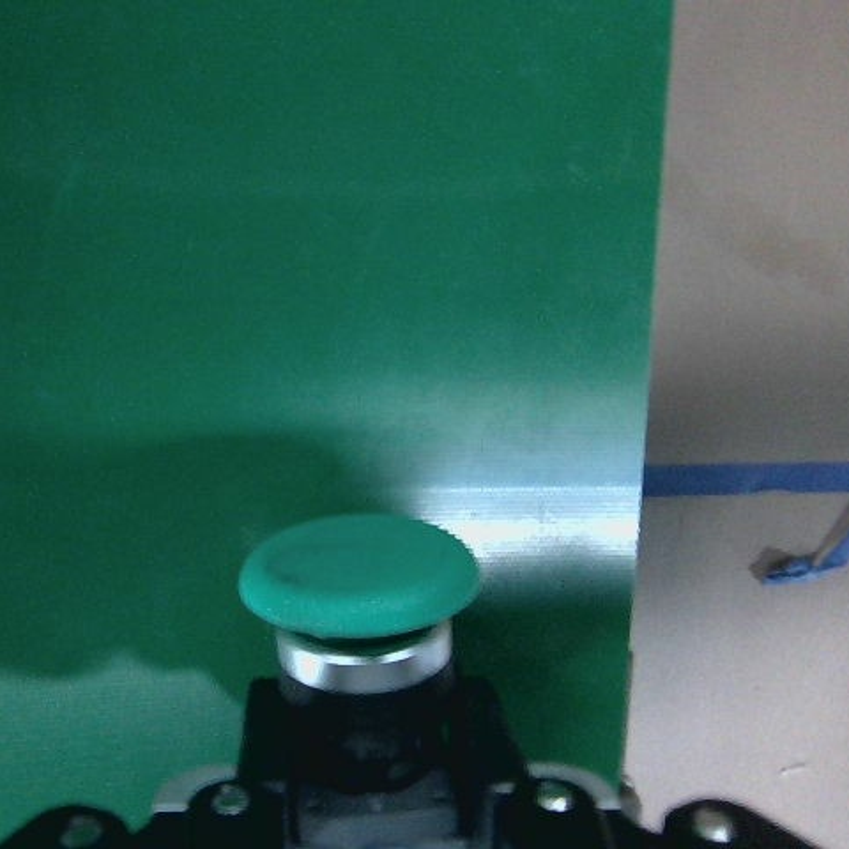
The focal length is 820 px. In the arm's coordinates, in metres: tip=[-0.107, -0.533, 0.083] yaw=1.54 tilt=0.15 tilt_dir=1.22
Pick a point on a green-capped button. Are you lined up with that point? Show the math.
Green-capped button: pixel (370, 575)
Spot straight below the gripper: (377, 721)
Gap right in the image ≈ -0.006 m
Gap up in the image ≈ 0.036 m
Image right, in the arm's axes = (cos(yaw), sin(yaw)) = (cos(1.54), sin(1.54)) = (0.031, 1.000)
Image up, in the arm's axes = (-sin(yaw), cos(yaw)) = (-1.000, 0.031)
Move = gap right * image right + gap up * image up = -0.006 * (0.031, 1.000) + 0.036 * (-1.000, 0.031) = (-0.036, -0.005) m
New position = tip + move = (-0.107, -0.533) + (-0.036, -0.005) = (-0.143, -0.538) m
Distance to move = sqrt((-0.036)^2 + (-0.005)^2) = 0.036 m
Lined up (within 0.02 m)? 0.036 >= 0.02, so no
